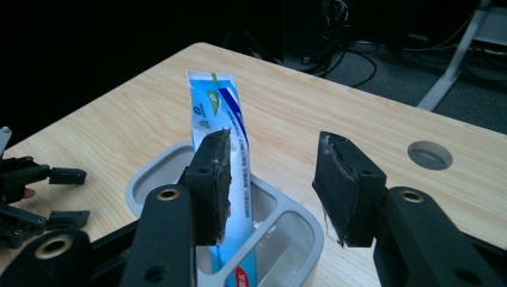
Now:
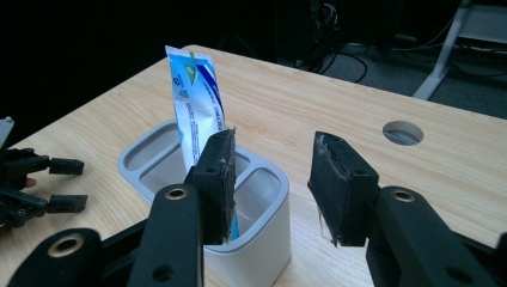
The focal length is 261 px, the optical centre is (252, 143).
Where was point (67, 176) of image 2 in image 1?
[68, 186]
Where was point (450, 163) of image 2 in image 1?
[483, 193]
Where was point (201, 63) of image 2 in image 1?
[224, 86]
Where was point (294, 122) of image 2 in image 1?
[312, 136]
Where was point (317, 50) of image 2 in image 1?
[326, 48]
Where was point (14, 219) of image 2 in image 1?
[11, 241]
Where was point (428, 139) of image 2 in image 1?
[458, 164]
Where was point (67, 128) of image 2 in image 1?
[69, 130]
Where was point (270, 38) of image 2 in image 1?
[279, 34]
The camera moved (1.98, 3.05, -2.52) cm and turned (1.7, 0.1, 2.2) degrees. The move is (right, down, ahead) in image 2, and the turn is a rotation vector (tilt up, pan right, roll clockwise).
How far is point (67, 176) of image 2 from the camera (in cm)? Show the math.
Match in image 1: (68, 186)
Lens distortion: small
Without the rotation = (68, 186) rotated by (-1.7, -0.1, -2.2) degrees = (68, 201)
Shift in y = 201 - 176 = 25 px
Pixels from centre = 201 - 143 = 58 px
Depth = (focal length * move down - pixels from centre * move ahead) / shift = (261 * 3.05 - 58 * (-2.52)) / 25 = (796.05 - (-146.16)) / 25 = 942.21 / 25 = 37.7 cm
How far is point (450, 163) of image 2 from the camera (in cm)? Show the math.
Match in image 1: (483, 193)
Lens distortion: small
Without the rotation = (483, 193) rotated by (-1.7, -0.1, -2.2) degrees = (485, 192)
Shift in x = 485 - 450 = 35 px
Pixels from centre = 485 - 252 = 233 px
Depth = (focal length * move right - pixels from centre * move ahead) / shift = (261 * 1.98 - 233 * (-2.52)) / 35 = (516.78 - (-587.16)) / 35 = 1103.94 / 35 = 31.5 cm
